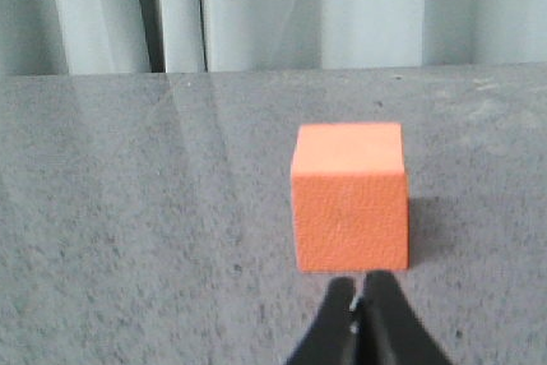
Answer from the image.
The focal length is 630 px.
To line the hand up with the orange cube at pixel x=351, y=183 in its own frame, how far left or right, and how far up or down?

left 0.8 centimetres and down 5.5 centimetres

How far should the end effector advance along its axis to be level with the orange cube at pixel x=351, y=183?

19.0 centimetres

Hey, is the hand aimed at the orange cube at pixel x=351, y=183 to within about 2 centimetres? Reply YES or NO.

NO

